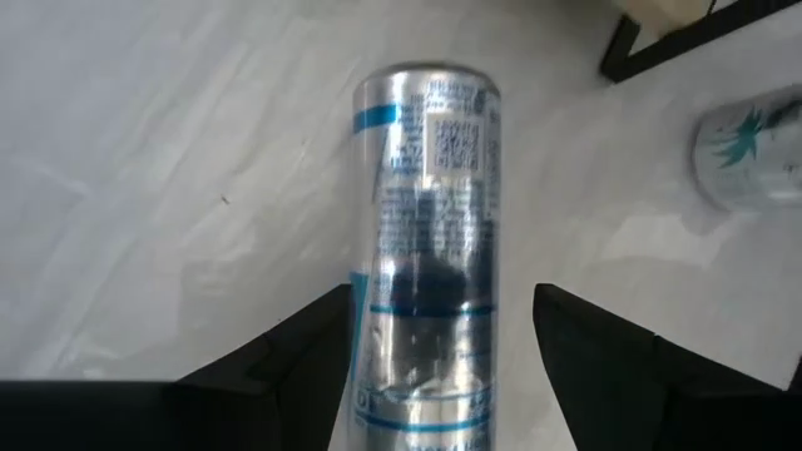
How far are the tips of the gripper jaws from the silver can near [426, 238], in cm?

1.8

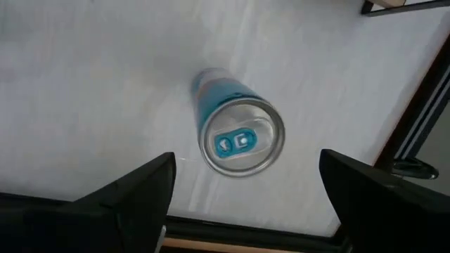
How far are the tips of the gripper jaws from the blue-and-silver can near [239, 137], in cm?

2.7

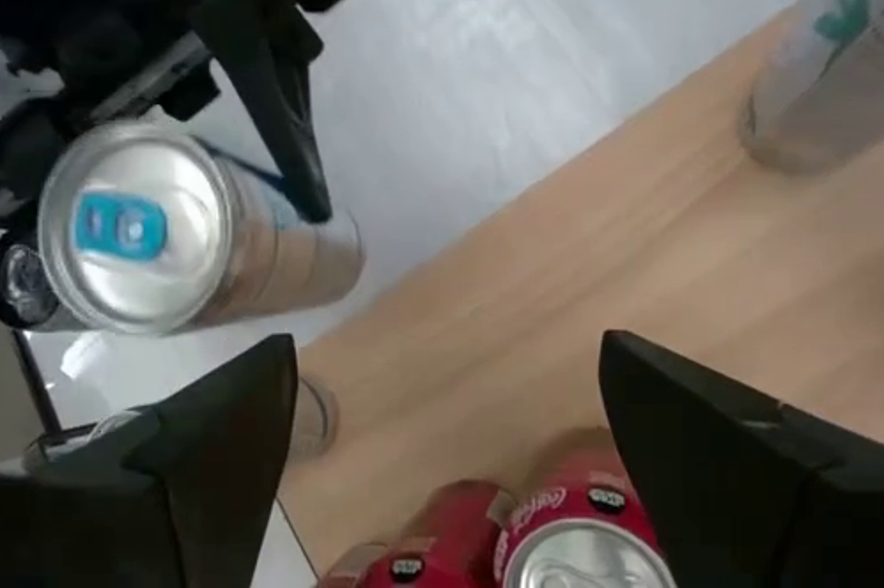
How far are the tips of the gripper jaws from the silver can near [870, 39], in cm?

15.4

